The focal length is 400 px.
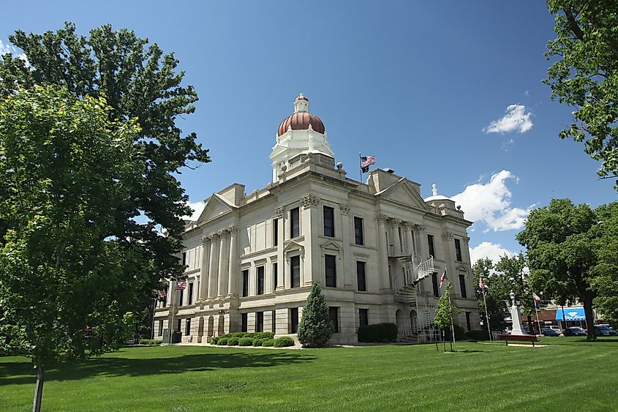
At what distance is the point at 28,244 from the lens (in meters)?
6.89

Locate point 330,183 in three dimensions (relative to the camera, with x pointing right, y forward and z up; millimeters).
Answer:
(1961, 36094, 2027)

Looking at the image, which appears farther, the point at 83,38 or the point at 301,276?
the point at 301,276

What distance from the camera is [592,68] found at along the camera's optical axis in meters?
12.9

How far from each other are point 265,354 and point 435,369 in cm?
1176

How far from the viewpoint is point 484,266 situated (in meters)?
63.6

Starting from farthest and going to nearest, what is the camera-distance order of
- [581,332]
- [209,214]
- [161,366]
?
1. [581,332]
2. [209,214]
3. [161,366]

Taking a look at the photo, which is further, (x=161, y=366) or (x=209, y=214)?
(x=209, y=214)

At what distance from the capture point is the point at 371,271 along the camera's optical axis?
37.8m

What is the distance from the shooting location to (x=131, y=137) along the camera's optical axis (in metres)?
8.97

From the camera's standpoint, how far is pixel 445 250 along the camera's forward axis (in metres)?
47.8

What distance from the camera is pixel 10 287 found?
21.9 feet

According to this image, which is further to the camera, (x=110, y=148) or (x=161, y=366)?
(x=161, y=366)

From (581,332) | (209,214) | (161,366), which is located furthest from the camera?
(581,332)

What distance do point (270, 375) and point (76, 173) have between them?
30.4ft

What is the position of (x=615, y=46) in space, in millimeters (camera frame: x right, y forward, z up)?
(8804, 11602, 4581)

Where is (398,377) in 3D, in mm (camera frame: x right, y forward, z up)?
(2813, 12625, -5351)

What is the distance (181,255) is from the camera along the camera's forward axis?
54.7m

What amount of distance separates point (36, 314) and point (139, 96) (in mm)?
20583

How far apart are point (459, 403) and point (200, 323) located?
40305mm

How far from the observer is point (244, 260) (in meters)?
42.1

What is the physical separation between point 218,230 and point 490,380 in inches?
1495

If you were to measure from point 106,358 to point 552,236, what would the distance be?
138ft
